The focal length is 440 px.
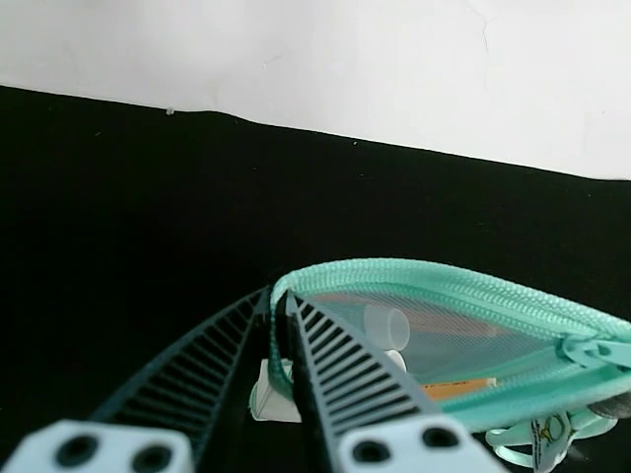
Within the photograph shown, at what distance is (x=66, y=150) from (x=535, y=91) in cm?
29.2

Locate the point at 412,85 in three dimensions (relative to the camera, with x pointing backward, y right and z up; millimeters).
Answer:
(-284, 62, 96)

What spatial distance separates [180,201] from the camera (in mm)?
255

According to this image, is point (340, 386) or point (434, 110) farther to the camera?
point (434, 110)

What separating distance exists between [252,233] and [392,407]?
18.4 centimetres

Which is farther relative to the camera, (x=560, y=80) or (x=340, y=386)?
(x=560, y=80)

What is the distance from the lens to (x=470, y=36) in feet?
0.956

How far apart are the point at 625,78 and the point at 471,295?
0.237 meters

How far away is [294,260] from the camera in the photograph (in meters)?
0.266

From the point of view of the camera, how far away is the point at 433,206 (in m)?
0.283

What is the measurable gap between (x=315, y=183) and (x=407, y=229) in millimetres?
65

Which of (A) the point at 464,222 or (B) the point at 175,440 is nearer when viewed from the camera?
(B) the point at 175,440

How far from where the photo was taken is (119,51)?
25.4 cm

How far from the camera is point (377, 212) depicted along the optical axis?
0.276 meters

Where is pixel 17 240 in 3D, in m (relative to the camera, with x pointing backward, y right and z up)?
(-0.243, -0.162, -0.003)

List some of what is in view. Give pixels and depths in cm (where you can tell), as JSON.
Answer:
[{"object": "orange pencil", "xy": [458, 389]}, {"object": "white wall", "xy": [315, 59], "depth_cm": 27.4}]

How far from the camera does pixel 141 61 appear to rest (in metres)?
0.257

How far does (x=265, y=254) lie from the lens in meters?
0.263
